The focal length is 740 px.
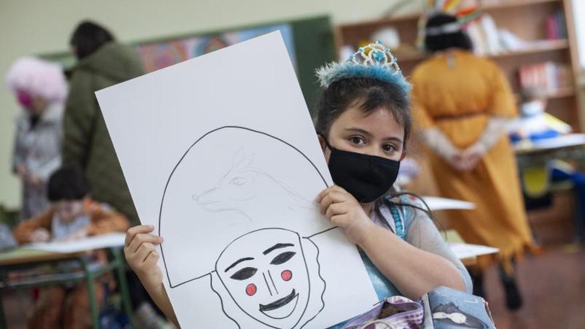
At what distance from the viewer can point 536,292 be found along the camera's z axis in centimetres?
428

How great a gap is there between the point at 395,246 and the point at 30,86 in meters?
3.56

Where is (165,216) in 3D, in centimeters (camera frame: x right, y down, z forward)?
(-21, 8, 121)

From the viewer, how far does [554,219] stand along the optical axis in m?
6.67

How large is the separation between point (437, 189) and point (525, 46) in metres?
3.25

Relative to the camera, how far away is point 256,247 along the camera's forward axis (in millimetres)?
1227

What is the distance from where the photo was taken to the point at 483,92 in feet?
12.6

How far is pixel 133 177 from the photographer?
3.96 ft

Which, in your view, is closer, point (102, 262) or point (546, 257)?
point (102, 262)

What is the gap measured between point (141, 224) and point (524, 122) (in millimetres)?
5091

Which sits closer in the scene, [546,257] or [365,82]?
[365,82]

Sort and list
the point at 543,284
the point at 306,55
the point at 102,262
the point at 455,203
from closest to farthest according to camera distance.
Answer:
the point at 455,203 < the point at 102,262 < the point at 543,284 < the point at 306,55

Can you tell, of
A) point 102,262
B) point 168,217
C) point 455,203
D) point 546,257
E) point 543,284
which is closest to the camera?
point 168,217

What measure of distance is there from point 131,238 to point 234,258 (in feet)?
0.56

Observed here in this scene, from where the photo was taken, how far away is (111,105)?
3.94 feet

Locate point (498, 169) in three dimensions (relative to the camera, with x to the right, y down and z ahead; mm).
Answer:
(1089, 25, 3916)

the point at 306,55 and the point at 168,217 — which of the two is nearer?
the point at 168,217

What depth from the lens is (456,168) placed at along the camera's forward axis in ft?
12.8

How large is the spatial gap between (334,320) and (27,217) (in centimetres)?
358

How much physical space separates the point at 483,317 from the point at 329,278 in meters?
0.26

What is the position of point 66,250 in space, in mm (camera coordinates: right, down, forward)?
(-832, 319, 2736)

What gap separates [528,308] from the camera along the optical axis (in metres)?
3.90

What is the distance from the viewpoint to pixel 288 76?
122 cm
